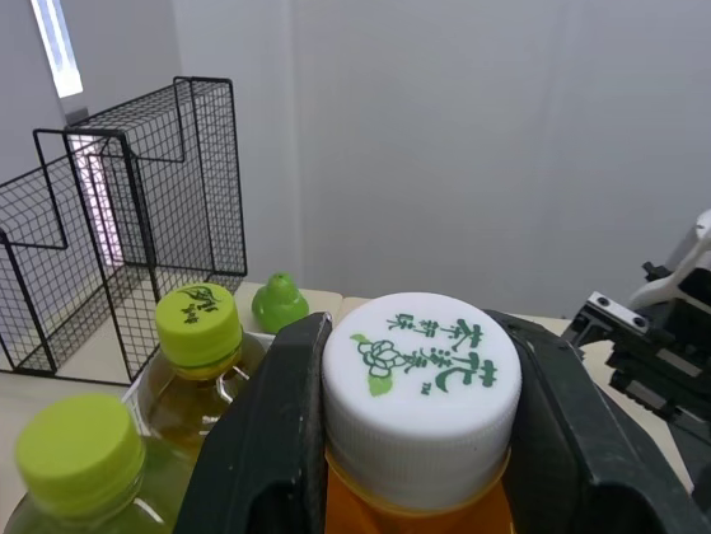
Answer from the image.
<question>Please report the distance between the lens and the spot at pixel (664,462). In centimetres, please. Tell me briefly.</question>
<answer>I'd estimate 6.0 centimeters.</answer>
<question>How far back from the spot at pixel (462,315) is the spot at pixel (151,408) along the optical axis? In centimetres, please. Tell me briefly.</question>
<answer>11.3 centimeters.</answer>
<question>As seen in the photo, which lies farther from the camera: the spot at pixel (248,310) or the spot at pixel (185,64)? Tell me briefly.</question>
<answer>That's the spot at pixel (185,64).</answer>
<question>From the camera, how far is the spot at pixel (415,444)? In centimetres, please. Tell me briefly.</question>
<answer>I'd say 6.9 centimeters.</answer>
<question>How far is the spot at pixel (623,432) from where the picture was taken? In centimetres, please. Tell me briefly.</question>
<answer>It's about 6.1 centimeters away.</answer>
